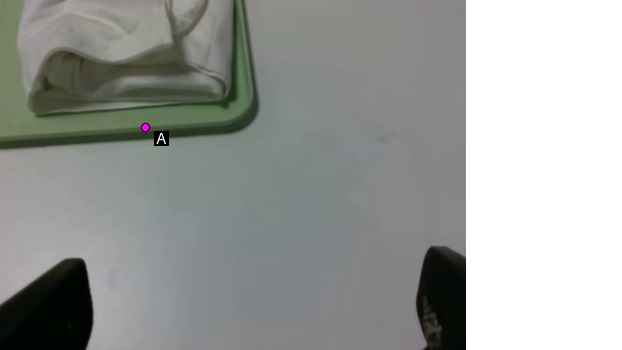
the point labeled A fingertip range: 9 in
